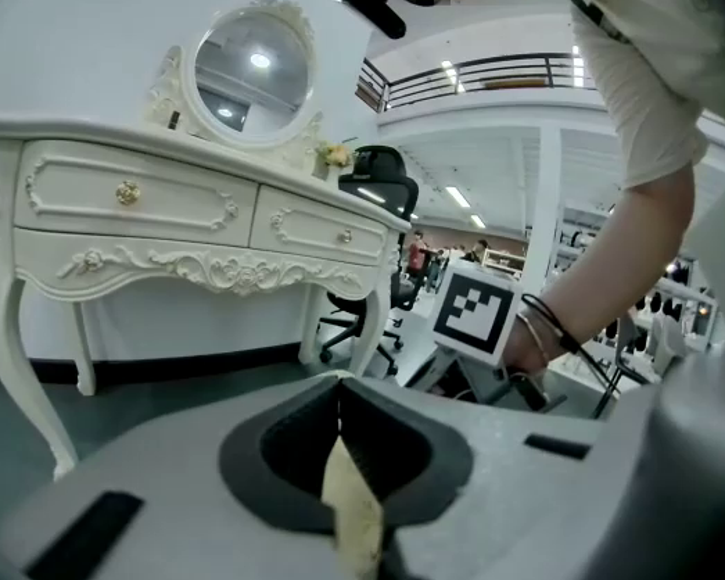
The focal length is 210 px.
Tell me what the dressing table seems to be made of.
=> It seems to be made of painted wood.
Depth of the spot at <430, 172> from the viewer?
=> Maybe 415.4 centimeters.
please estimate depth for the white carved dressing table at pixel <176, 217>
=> Close to 23.2 centimeters.
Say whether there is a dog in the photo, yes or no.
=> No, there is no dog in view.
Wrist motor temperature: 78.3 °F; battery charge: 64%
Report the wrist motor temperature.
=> 78.3 °F
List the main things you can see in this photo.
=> A dressing table with a round mirror, flowers, a black office chair, a person's arm, a square black-and-white marker, a railing and a gripper are in view.
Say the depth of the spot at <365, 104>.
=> Approximately 259.9 centimeters.
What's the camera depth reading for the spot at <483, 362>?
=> Close to 14.8 centimeters.
